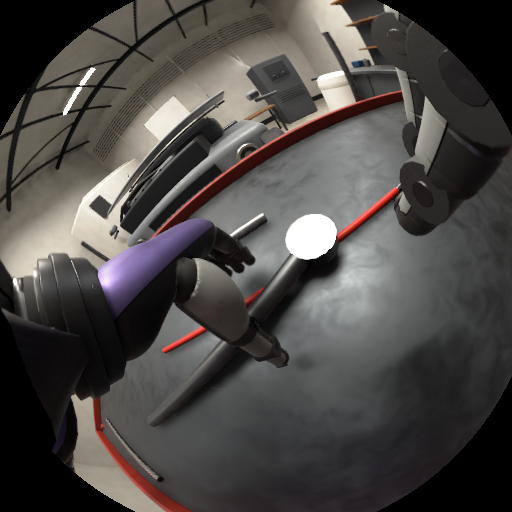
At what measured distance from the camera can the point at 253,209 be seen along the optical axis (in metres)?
0.504

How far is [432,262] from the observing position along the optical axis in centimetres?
17.0

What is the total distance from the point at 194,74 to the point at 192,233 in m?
6.440

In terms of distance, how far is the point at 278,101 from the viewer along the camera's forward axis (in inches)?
112.78

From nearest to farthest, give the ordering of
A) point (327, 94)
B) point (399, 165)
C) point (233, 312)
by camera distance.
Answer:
point (233, 312) < point (399, 165) < point (327, 94)

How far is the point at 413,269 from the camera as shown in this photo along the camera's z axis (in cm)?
18.9

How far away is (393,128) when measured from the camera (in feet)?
1.132

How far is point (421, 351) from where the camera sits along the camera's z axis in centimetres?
12.7

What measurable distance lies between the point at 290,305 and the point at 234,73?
21.137 feet

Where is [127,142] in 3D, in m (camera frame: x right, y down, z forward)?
(-4.442, -3.923, 3.755)

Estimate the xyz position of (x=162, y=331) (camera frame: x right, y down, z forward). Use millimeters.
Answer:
(-301, 243, 454)

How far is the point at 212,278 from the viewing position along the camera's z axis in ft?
0.421

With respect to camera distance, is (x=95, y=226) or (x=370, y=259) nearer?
(x=370, y=259)

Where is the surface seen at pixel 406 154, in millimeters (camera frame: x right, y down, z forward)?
(416, -281, 278)

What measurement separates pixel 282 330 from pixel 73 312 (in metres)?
0.282

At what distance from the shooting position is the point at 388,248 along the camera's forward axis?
23.1 cm

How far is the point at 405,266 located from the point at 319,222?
169 mm

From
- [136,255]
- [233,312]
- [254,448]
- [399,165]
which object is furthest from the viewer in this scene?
[399,165]

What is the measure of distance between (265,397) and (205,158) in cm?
228.1

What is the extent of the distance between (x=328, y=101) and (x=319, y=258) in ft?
9.307

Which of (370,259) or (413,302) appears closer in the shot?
(413,302)

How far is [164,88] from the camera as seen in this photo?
2902mm

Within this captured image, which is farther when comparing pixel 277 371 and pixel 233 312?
pixel 277 371
